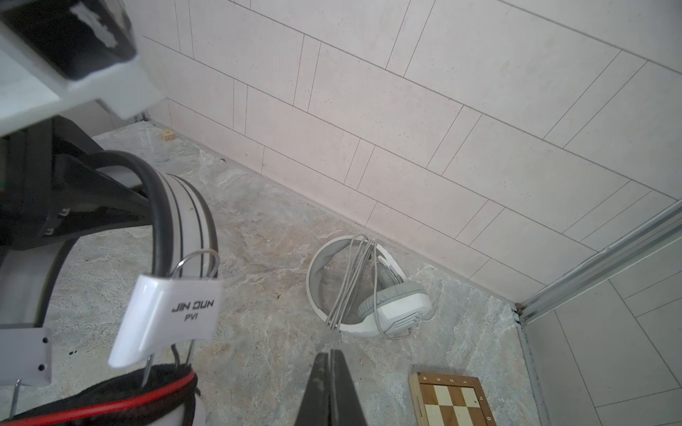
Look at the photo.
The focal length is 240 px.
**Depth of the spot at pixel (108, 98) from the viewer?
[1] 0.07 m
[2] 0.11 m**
[2] 0.11 m

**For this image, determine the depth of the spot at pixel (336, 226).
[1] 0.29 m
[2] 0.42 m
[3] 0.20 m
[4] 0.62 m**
[4] 0.62 m

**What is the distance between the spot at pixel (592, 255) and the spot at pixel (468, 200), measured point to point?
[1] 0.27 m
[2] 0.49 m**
[1] 0.27 m

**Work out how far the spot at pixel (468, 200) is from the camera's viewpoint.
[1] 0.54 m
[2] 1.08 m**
[1] 0.54 m

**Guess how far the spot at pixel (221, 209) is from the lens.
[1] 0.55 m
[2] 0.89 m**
[1] 0.55 m

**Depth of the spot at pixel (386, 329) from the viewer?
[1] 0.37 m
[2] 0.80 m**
[1] 0.37 m

